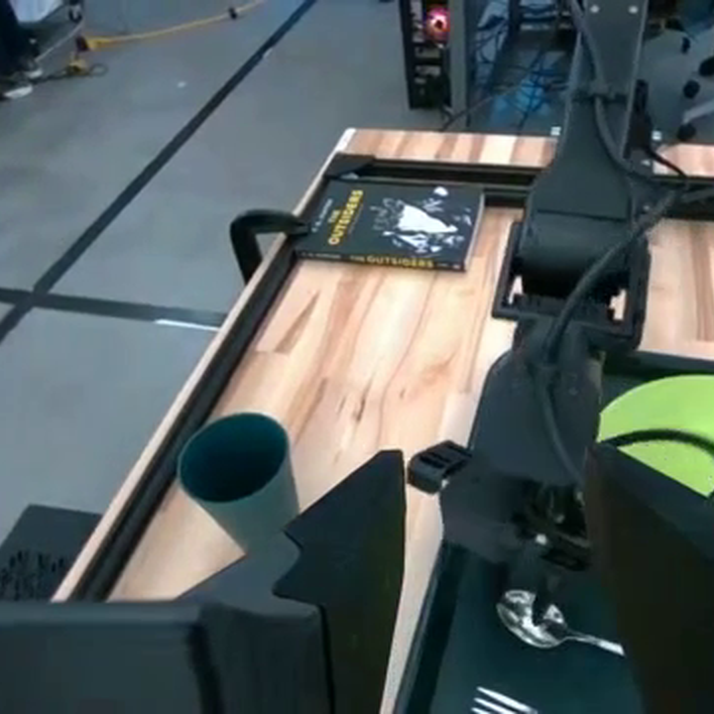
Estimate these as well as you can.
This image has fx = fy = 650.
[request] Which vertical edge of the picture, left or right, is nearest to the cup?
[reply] left
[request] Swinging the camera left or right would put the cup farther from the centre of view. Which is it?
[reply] right
